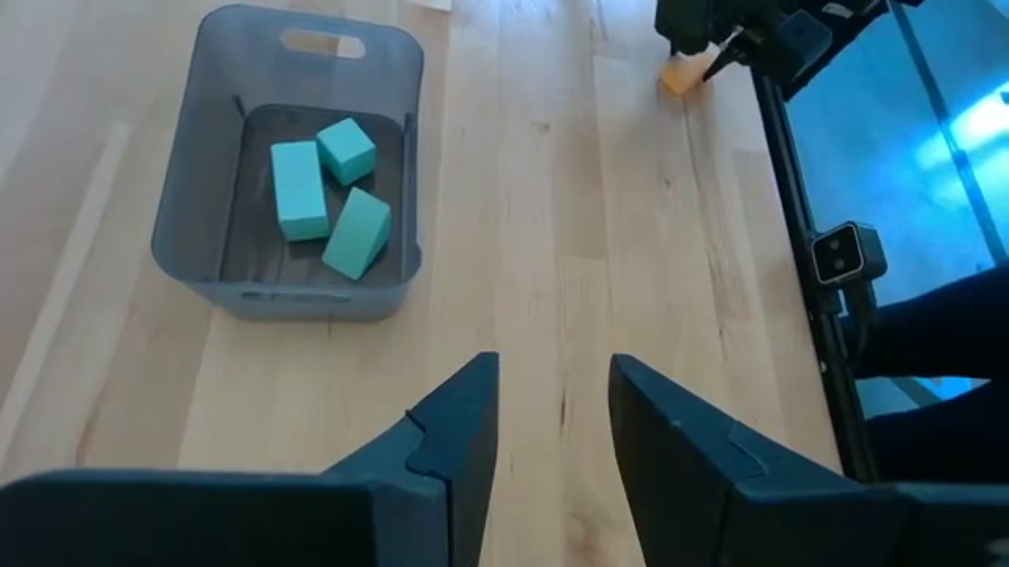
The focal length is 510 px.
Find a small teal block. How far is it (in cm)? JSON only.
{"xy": [358, 238], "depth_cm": 35.4}
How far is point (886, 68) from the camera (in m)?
2.153
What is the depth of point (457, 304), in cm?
38.1
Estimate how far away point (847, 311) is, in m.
0.449
